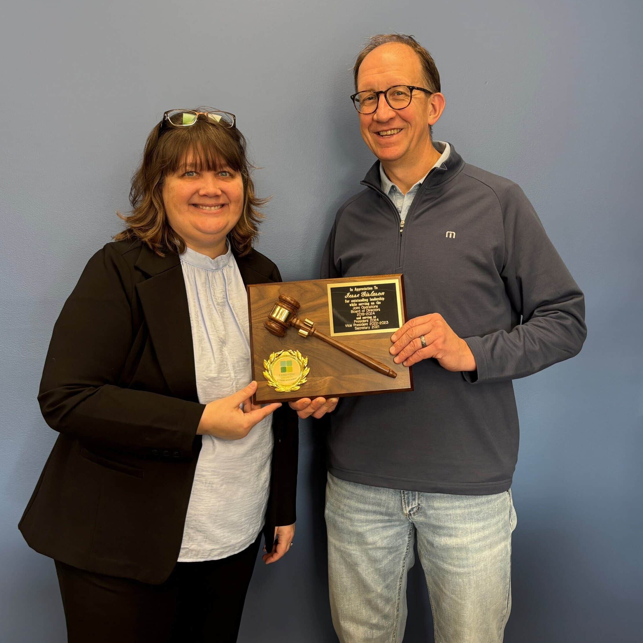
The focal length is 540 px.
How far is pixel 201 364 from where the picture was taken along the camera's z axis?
127cm

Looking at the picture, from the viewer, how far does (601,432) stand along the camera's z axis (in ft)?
6.26

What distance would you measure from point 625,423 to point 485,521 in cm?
83

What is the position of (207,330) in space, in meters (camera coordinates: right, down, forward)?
(-0.28, 0.02, 1.30)

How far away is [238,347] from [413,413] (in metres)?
0.48

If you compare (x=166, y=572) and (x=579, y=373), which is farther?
(x=579, y=373)

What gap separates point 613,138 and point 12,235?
1919mm

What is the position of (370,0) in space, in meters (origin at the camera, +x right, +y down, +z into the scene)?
(0.15, -1.01, 1.69)

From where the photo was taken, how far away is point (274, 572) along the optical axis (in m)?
1.86

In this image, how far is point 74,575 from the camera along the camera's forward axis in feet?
3.99

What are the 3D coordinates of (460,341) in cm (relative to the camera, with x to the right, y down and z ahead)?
(33, 5, 131)

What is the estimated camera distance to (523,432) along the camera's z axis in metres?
1.89

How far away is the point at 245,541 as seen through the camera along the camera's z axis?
135 centimetres

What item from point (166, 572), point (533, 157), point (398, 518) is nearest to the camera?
point (166, 572)

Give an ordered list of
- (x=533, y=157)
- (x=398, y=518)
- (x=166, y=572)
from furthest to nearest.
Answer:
1. (x=533, y=157)
2. (x=398, y=518)
3. (x=166, y=572)

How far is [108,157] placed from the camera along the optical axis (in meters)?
1.60

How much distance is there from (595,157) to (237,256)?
1.23 meters

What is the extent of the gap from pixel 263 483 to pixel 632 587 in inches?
59.2

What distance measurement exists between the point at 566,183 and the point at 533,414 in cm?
79

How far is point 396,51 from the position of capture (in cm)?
143

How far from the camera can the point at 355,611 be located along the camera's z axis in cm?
153

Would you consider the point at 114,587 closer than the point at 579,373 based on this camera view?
Yes
